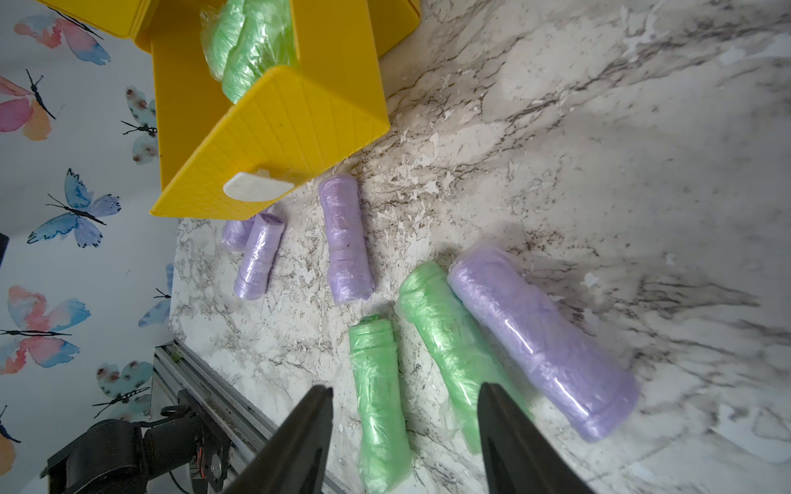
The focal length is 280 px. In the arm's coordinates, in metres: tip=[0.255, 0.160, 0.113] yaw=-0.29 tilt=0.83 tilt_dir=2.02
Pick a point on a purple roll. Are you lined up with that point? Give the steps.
Purple roll: pixel (594, 392)
Where the gripper would land if lowered vertically: (484, 351)
Offset right in the picture ≈ 0.053 m
Offset up in the picture ≈ -0.007 m
Picture right, in the arm's axes = (cos(yaw), sin(yaw)) = (cos(-0.29), sin(-0.29)) = (0.958, -0.286)
Picture up, in the arm's axes = (-sin(yaw), cos(yaw)) = (0.286, 0.958)
Move = offset right × picture right + offset up × picture up = 0.053 × (0.958, -0.286) + (-0.007) × (0.286, 0.958) = (0.049, -0.022) m
Target = tip + move = (0.255, 0.160) + (0.049, -0.022) = (0.304, 0.138) m
Length of the move = √(0.049² + (-0.022)²) = 0.054 m
Lined up (within 0.02 m)? 0.054 ≥ 0.02, so no
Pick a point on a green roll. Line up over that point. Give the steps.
Green roll: pixel (385, 453)
Where the gripper would land if lowered vertically: (484, 351)
Offset right in the picture ≈ -0.072 m
Offset up in the picture ≈ -0.076 m
Picture right, in the arm's axes = (cos(yaw), sin(yaw)) = (cos(-0.29), sin(-0.29)) = (0.958, -0.286)
Picture up, in the arm's axes = (-sin(yaw), cos(yaw)) = (0.286, 0.958)
Move = offset right × picture right + offset up × picture up = -0.072 × (0.958, -0.286) + (-0.076) × (0.286, 0.958) = (-0.091, -0.052) m
Target = tip + move = (0.255, 0.160) + (-0.091, -0.052) = (0.164, 0.108) m
Length of the move = √((-0.091)² + (-0.052)²) = 0.105 m
Already lined up (within 0.02 m)? 0.105 ≥ 0.02, so no
